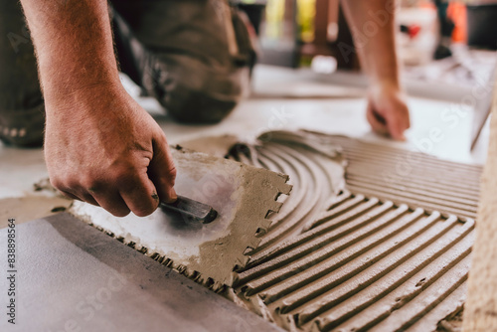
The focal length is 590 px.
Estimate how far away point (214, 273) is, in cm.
55.5
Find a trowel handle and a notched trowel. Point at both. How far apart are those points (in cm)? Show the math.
Trowel handle: at (191, 209), depth ≈ 59.3 cm
Notched trowel: at (195, 235), depth ≈ 59.5 cm
Gap in the image plane ≈ 2.7 cm
Depth gap = 59.5 - 59.3 = 0.2 cm
Distance = sqrt(gap in the image plane^2 + depth gap^2) = sqrt(2.7^2 + 0.2^2) = 2.7 cm
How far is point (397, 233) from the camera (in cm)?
65.4
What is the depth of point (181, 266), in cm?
57.1
